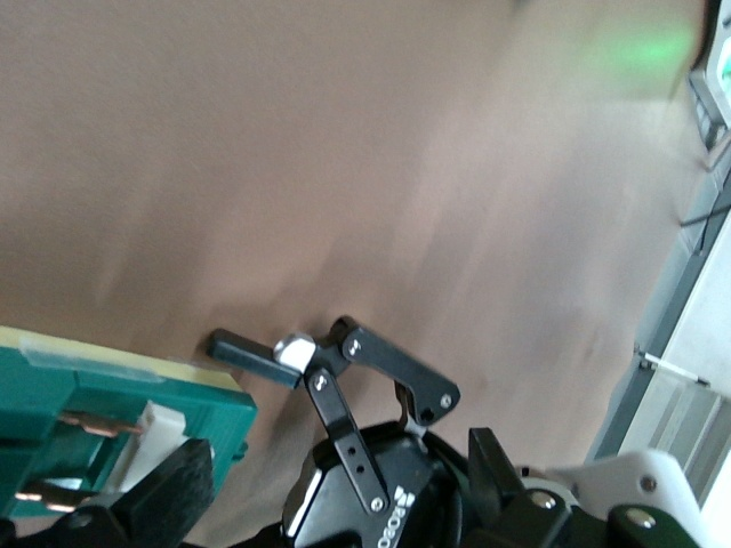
- Of the point at 408,427 and the point at 412,301, which has the smaller depth?
- The point at 408,427
- Depth-wise, which is further back, the point at 280,234 or the point at 13,371?
- The point at 280,234
- the depth at the point at 101,424? Measure in millimeters.
- Approx. 127 mm
- i need the depth for the point at 267,56
Measure in millimeters.
- Approx. 163 mm
- Range to the point at 142,34? Measure in millimeters.
- Approx. 136 mm
- I'm wondering how far the point at 13,371 is from the point at 267,56. Measure in millimeters.
- Approx. 129 mm
